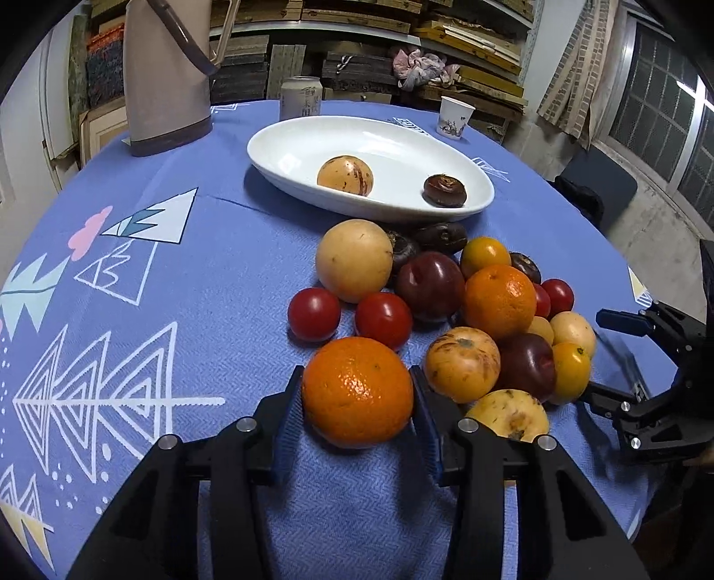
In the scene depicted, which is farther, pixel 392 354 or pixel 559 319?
pixel 559 319

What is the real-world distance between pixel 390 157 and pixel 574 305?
271 mm

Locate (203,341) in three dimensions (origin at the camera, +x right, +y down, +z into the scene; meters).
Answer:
(-0.084, 0.020, 0.131)

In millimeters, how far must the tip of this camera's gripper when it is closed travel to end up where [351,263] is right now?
56

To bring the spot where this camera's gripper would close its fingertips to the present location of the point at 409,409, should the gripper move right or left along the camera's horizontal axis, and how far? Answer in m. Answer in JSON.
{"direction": "right", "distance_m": 0.020}

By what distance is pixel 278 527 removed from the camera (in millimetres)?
82

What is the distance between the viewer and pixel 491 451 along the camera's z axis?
63 mm

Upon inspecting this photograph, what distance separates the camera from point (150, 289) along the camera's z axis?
14.4 cm

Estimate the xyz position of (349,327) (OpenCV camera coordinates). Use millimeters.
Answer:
(-5, 13, 151)

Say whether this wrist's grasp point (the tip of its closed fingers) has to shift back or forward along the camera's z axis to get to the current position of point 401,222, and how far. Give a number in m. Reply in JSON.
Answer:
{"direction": "forward", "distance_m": 0.058}

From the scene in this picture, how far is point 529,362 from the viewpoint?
11.2 cm

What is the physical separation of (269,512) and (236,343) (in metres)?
0.087

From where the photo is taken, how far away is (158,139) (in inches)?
10.98

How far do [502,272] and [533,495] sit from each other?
0.120 meters

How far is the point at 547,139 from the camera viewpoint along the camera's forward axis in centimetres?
113.5

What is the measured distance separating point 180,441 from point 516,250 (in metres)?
0.286

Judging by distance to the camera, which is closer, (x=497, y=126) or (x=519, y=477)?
(x=519, y=477)

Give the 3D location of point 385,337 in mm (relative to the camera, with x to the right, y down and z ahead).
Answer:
(13, 16, 129)

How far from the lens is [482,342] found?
0.394ft

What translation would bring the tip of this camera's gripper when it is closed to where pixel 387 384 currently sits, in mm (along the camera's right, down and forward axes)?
(11, -6, -35)

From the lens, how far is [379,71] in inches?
39.60

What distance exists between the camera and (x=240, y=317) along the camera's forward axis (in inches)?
5.68

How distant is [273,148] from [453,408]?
0.290 meters

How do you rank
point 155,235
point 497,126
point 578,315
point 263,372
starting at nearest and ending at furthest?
point 263,372
point 578,315
point 155,235
point 497,126

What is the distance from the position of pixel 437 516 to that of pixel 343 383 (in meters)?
0.079

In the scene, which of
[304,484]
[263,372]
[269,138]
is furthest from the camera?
[269,138]

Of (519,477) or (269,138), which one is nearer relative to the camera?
(519,477)
